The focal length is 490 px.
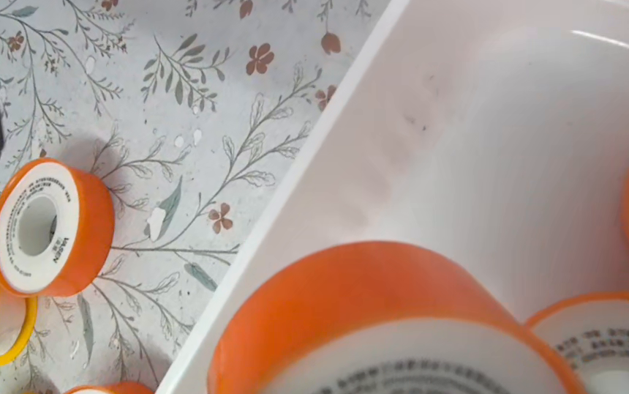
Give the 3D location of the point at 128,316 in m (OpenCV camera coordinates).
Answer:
(-0.102, 0.060, 0.260)

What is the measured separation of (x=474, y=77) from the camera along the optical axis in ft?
0.68

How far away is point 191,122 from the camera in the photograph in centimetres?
26.7

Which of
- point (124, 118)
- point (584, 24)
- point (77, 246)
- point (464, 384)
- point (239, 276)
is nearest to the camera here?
point (464, 384)

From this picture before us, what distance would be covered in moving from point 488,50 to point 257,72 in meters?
0.11

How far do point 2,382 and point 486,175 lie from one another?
290mm

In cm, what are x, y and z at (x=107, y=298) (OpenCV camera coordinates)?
(-11.7, 5.2, 26.7)

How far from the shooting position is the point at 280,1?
0.852 feet

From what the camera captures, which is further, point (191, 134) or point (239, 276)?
point (191, 134)

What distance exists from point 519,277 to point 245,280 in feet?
0.34

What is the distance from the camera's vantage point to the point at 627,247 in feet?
0.60

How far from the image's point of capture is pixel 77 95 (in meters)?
0.30

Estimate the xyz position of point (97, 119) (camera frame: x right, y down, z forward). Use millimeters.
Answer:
(-137, -46, 293)

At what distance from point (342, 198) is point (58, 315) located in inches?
7.65

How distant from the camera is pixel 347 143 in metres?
0.17

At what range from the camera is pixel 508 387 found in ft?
0.29

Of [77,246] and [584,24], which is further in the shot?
[77,246]

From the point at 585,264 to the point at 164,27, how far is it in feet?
0.79

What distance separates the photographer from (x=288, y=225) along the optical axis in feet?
0.55

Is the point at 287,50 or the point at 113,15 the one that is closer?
the point at 287,50

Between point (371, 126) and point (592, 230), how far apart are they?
3.39 inches

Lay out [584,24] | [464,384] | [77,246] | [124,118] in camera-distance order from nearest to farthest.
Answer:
[464,384], [584,24], [77,246], [124,118]

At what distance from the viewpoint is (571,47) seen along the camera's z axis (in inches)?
7.91
